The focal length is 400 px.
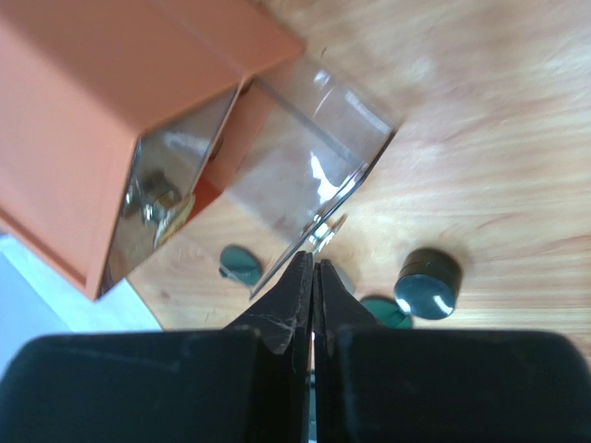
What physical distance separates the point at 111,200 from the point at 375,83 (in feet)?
0.550

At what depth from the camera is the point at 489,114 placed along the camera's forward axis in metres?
0.225

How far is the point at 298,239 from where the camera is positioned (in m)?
0.360

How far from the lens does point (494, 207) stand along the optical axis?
0.837 ft

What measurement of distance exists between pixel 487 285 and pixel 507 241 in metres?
0.044

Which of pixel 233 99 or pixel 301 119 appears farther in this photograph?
pixel 301 119

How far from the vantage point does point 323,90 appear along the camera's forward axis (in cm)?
26.8

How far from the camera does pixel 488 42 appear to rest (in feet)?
0.677

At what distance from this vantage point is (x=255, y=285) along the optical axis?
426 millimetres

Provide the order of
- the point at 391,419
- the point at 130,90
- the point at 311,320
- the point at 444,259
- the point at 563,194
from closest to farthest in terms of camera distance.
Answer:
the point at 391,419 < the point at 311,320 < the point at 130,90 < the point at 563,194 < the point at 444,259

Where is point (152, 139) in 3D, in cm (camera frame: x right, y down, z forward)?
(-6.0, -3.5, 17.0)

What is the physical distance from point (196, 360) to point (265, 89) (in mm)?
278

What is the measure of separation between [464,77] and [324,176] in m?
0.123

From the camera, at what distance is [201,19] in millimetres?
218

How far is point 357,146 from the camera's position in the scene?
27.9 cm

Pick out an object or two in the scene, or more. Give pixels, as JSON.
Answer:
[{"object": "clear pull-out drawer", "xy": [311, 166]}]

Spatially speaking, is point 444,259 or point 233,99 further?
point 444,259

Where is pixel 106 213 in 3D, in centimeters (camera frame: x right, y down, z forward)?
(-9.2, -0.4, 19.8)
